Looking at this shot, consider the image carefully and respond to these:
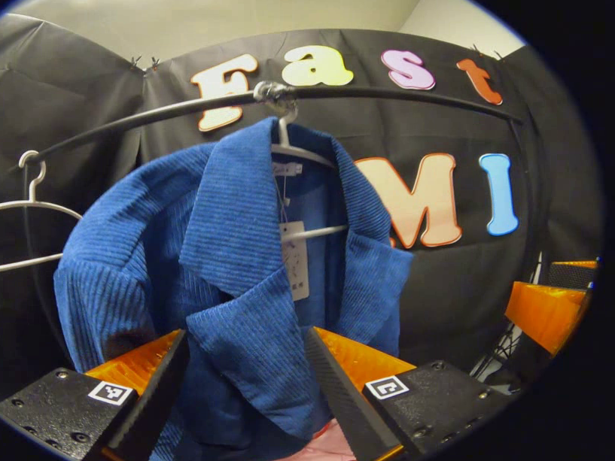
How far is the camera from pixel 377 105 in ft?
1.972

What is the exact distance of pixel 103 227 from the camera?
0.285 ft

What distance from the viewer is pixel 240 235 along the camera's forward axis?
0.138 m

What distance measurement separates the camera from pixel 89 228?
83mm

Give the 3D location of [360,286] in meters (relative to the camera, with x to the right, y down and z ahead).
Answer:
(0.058, 0.065, 0.242)

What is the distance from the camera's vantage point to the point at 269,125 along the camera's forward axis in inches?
6.68

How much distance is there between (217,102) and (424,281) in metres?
0.683

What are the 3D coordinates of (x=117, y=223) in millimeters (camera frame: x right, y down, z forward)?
(-94, -3, 93)

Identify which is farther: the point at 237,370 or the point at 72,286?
the point at 237,370

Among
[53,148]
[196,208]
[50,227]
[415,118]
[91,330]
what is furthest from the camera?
[415,118]

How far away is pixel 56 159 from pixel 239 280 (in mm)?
624

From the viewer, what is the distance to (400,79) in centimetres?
58.8

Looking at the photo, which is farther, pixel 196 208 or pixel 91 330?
pixel 196 208

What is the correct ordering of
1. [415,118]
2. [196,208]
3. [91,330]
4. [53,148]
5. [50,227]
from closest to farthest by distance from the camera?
[91,330] → [196,208] → [53,148] → [50,227] → [415,118]

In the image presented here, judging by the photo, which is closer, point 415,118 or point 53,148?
point 53,148

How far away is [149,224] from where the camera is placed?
115 mm

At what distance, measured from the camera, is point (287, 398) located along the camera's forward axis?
147 mm

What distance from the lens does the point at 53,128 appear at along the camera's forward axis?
0.284 metres

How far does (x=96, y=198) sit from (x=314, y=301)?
2.190 ft

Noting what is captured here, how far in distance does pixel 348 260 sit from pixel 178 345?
18.9cm

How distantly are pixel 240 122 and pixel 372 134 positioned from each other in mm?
415

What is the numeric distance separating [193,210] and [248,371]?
0.130 metres

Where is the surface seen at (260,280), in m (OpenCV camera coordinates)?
(-0.027, 0.035, 0.142)
